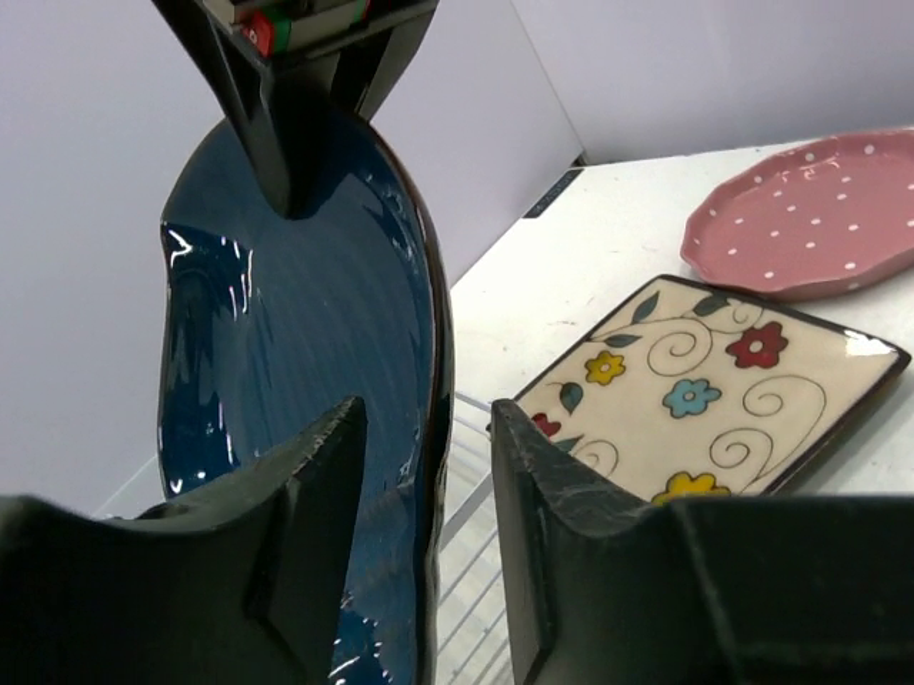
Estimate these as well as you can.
<question>Which side of the frame, right or left, is free of the pink dotted plate @ column 814, row 224?</question>
<answer>left</answer>
<question>If the camera were level and pointing due south, would the patterned square plate @ column 700, row 391 be toward the west or east?</question>
<answer>west</answer>
<question>To approach the pink dotted plate @ column 814, row 224, should a gripper at the image's centre head right or left in the picture?</question>
<answer>right</answer>
